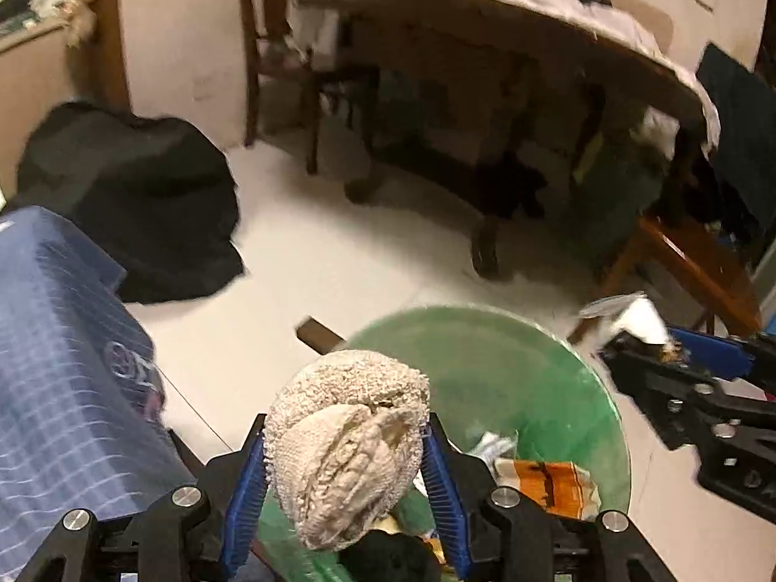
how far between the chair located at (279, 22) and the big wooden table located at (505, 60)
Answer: 114 centimeters.
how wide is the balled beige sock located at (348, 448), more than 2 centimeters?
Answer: Yes.
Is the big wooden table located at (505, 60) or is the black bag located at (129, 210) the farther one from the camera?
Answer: The black bag.
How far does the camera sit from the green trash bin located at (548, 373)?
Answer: 28 centimeters.
